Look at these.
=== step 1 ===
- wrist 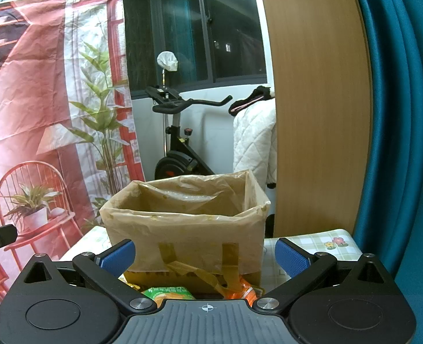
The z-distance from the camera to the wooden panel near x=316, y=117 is 63.9 cm.
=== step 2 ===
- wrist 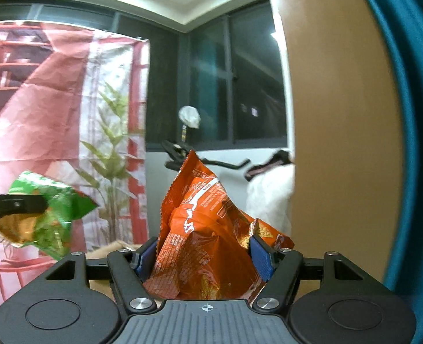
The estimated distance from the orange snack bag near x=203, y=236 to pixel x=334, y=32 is 71.5 cm.
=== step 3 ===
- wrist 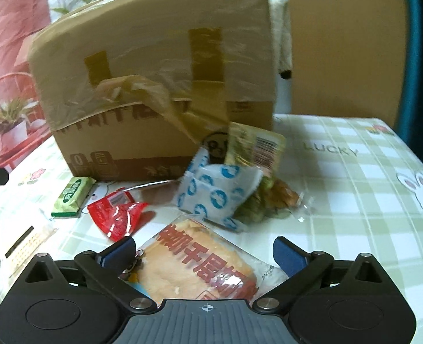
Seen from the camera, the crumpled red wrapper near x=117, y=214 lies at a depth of 22.5 cm.
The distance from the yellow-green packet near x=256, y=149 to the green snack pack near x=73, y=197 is 24.3 cm.
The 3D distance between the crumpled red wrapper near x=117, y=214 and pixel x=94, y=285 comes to 17.3 cm.
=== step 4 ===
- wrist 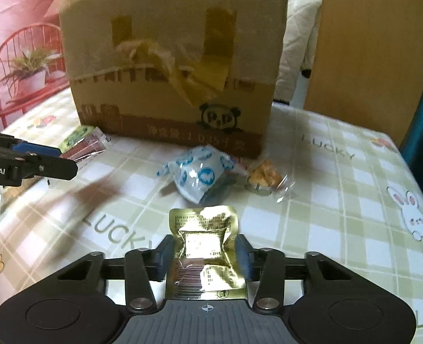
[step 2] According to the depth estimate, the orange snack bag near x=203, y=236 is 11.7 cm from the camera.
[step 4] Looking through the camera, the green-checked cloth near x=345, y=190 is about 24.1 cm away.
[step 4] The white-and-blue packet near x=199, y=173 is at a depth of 20.4 cm.
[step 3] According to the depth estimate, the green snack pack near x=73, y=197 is 25.4 cm from the camera.
